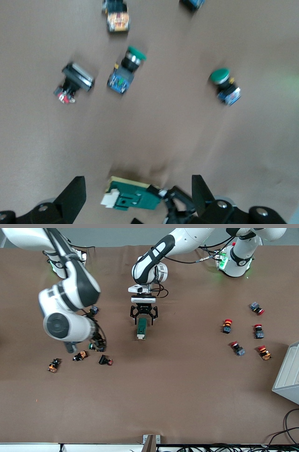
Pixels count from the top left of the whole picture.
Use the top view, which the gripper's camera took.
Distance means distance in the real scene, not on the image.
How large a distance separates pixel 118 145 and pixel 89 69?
6.19 inches

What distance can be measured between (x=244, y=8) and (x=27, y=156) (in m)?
0.510

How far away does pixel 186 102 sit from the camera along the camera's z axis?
0.389 meters

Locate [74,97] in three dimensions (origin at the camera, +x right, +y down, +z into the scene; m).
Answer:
(-0.134, -0.027, 0.320)

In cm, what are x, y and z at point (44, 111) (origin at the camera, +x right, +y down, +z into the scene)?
(-18.3, -0.3, 31.2)

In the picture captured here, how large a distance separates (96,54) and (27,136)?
0.616 ft

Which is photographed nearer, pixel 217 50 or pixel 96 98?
pixel 96 98

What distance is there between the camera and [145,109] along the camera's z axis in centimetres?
36.5

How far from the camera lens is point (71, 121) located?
330 mm

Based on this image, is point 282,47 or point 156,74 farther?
point 282,47

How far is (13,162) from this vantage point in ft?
1.051

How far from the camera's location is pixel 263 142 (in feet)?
1.622

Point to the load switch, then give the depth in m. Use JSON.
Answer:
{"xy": [133, 198], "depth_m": 0.366}

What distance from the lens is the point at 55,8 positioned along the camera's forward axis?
275mm

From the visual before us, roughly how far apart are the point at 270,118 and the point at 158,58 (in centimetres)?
35.3

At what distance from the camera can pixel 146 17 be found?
1.039ft

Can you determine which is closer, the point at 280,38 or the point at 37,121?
the point at 37,121

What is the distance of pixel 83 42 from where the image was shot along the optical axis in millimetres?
299
